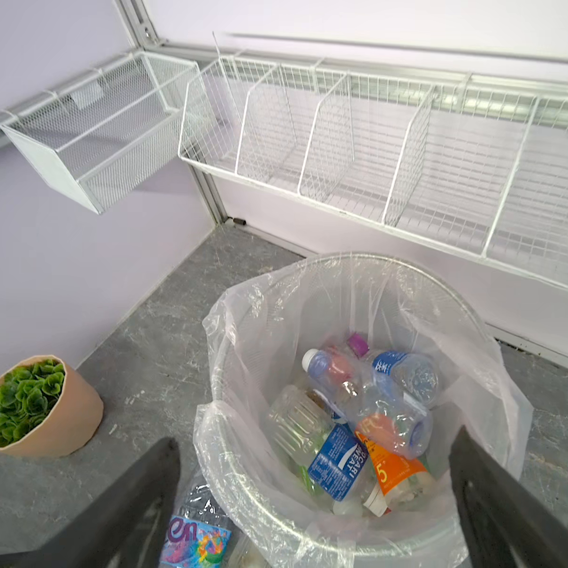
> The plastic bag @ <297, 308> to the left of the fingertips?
Yes
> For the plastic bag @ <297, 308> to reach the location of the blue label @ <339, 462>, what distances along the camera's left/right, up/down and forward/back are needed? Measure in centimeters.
Right: 5 cm; down: 15 cm; back: 4 cm
